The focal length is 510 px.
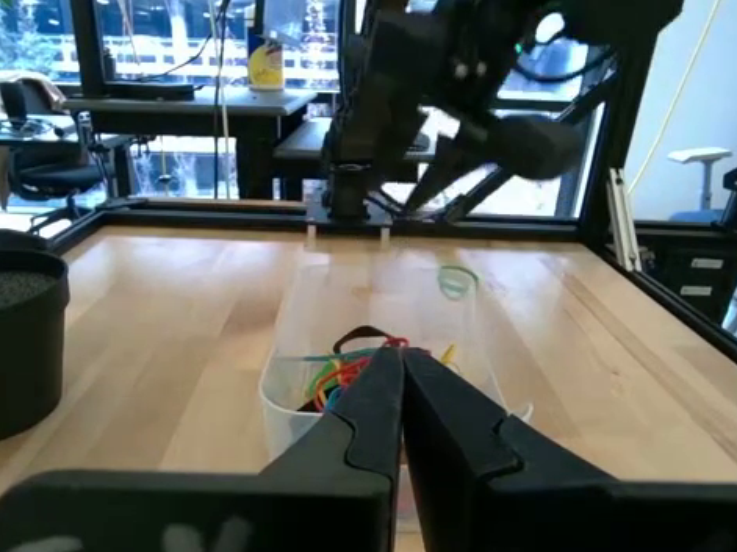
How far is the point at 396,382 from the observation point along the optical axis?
0.285 feet

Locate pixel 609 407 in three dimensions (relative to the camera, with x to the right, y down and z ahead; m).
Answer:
(0.184, 0.101, 0.396)

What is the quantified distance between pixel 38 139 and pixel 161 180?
101.9 cm

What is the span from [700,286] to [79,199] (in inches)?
104.08

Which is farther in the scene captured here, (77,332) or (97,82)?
(97,82)

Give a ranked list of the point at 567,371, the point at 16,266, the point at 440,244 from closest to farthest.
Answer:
the point at 16,266 < the point at 567,371 < the point at 440,244

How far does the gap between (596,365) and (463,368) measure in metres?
0.12

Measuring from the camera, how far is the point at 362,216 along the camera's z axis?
0.74 metres

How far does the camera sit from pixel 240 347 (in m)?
0.44

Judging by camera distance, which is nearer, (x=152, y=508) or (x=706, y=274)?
(x=152, y=508)

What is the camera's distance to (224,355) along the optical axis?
42.6cm

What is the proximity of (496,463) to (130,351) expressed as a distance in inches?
16.82

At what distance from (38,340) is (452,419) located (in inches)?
12.86

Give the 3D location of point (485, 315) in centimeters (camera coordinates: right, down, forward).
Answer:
(12.0, 4.1, 53.2)

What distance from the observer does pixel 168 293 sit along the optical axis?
1.753 feet

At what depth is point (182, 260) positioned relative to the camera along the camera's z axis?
0.62m

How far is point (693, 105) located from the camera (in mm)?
2417

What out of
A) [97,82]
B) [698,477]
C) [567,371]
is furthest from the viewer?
[97,82]

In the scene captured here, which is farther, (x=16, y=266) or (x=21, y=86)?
(x=21, y=86)

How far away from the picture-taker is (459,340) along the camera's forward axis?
0.48 metres

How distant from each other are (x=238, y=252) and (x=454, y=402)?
0.61m

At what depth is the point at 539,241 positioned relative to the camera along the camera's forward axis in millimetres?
775

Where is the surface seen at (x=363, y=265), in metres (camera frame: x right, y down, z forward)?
(-0.007, -0.013, 0.642)
